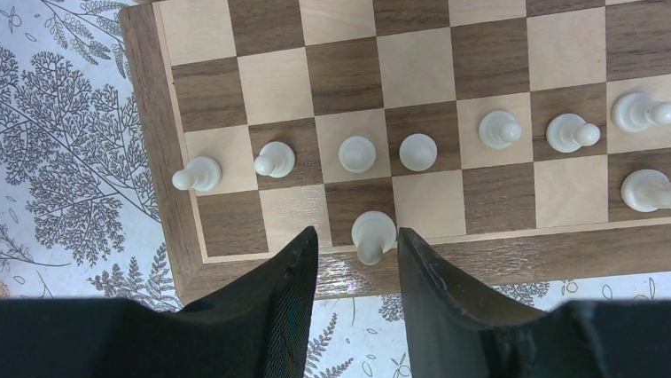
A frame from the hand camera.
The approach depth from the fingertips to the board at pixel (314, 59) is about 7 centimeters.
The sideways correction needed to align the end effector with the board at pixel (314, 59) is 2 centimeters left.
